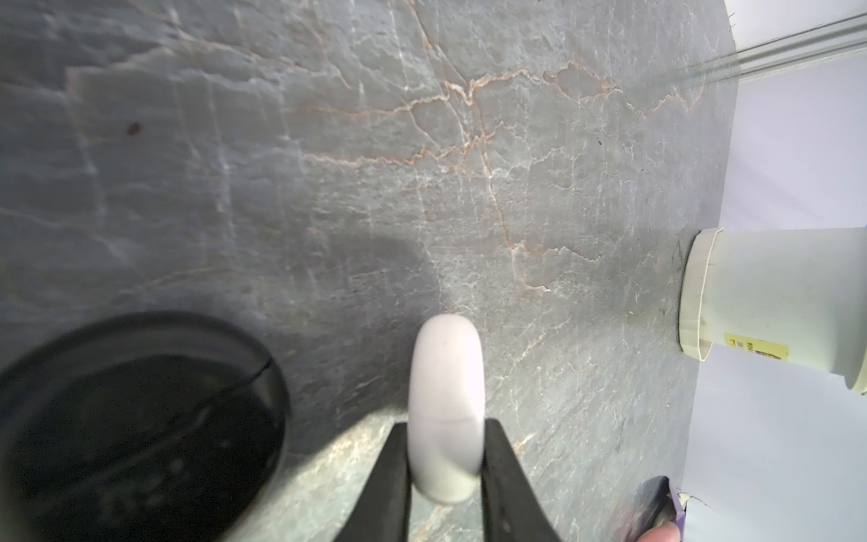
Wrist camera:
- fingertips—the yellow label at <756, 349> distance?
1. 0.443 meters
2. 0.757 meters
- 1. 0.443 meters
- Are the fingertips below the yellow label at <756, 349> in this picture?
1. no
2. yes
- 2. yes
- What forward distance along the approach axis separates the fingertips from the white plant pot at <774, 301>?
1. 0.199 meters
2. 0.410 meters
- 1. 0.199 meters
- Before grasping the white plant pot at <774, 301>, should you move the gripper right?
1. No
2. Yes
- 2. Yes
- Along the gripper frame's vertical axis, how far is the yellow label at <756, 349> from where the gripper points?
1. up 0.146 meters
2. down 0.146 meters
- 2. down 0.146 meters
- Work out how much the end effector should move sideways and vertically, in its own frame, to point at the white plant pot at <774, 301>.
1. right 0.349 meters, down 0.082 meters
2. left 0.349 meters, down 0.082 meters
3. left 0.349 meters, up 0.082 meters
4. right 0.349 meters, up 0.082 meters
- 1. right 0.349 meters, down 0.082 meters
